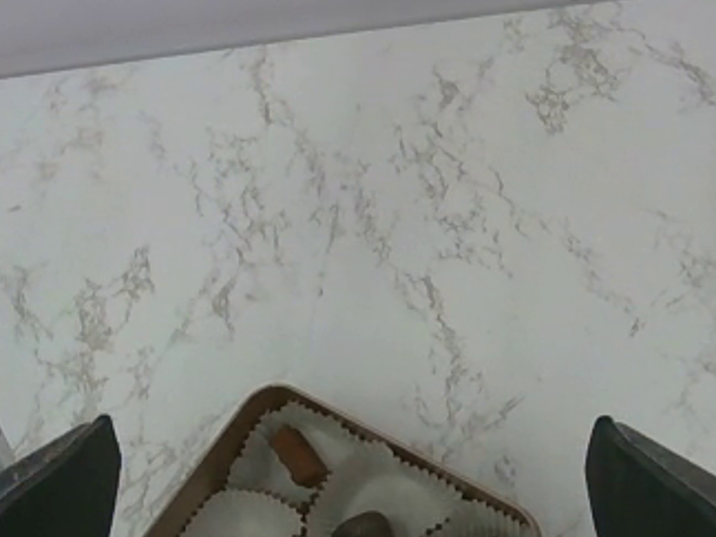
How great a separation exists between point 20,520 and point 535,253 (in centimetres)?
47.6

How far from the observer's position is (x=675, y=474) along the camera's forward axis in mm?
113

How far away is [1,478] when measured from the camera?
0.115 meters

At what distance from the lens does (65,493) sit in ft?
0.402

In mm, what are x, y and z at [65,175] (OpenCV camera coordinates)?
(-249, -78, 740)

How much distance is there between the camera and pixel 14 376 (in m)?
0.618

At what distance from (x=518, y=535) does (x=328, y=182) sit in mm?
313

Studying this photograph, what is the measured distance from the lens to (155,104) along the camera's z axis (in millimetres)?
762

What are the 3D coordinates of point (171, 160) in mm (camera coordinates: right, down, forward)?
(-152, -88, 713)

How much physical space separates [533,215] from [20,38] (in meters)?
0.551

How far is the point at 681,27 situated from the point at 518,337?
0.283 m

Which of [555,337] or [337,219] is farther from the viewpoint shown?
[337,219]

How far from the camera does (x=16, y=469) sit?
119 mm

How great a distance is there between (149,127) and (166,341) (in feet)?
0.760

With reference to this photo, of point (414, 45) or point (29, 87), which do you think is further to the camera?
point (29, 87)

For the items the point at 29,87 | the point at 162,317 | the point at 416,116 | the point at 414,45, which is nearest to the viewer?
the point at 162,317

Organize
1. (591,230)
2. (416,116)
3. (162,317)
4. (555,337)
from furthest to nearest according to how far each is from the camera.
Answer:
(416,116) > (162,317) > (591,230) > (555,337)

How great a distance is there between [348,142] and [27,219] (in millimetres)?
278

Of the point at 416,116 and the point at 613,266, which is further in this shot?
the point at 416,116

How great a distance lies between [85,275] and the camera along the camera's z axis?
25.99 inches

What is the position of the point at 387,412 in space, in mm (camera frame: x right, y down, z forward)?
(18, 87, 516)

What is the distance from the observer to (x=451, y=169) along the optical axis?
0.618m

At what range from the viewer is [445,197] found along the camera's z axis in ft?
1.983
